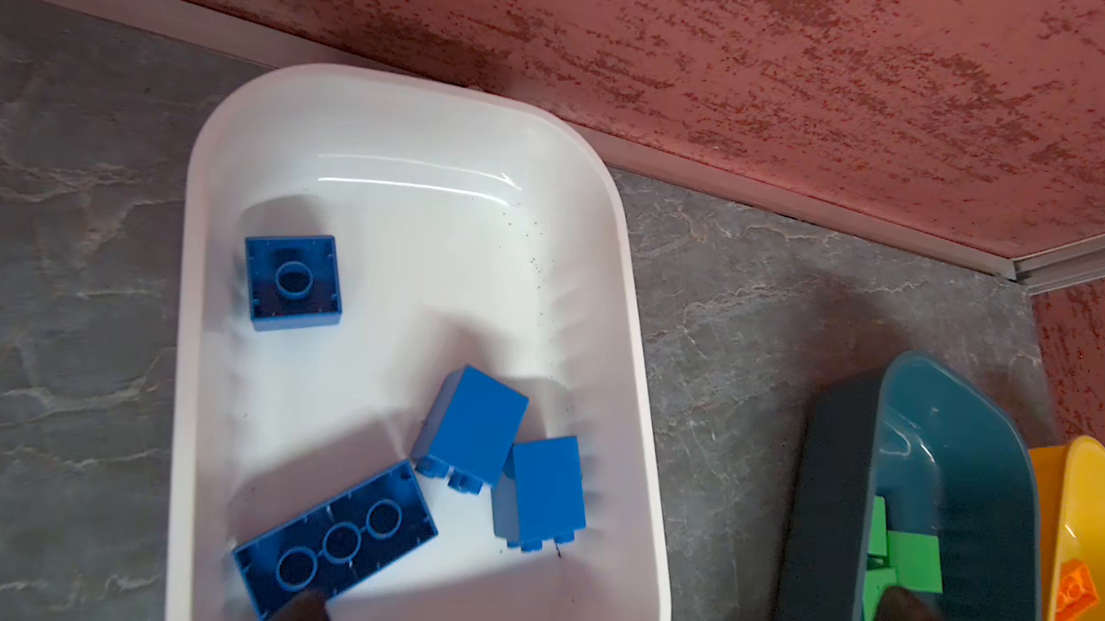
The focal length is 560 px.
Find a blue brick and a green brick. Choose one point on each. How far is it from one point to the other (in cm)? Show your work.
Blue brick: at (330, 547), depth: about 20.9 cm
Green brick: at (914, 550), depth: about 35.4 cm
Offset across the image: about 30.9 cm
Depth offset = 35.4 - 20.9 = 14.5 cm
Total distance = sqrt(offset across the image^2 + depth offset^2) = sqrt(30.9^2 + 14.5^2) = 34.1 cm
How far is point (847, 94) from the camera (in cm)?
33.0
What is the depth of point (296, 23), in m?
0.279
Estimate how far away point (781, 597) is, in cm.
31.9
